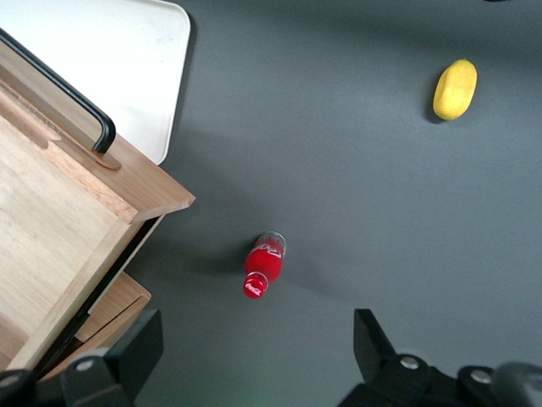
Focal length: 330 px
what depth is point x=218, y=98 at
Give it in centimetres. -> 54.8 cm
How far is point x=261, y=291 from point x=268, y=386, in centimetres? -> 34.0 cm
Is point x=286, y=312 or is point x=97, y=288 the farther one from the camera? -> Point x=286, y=312
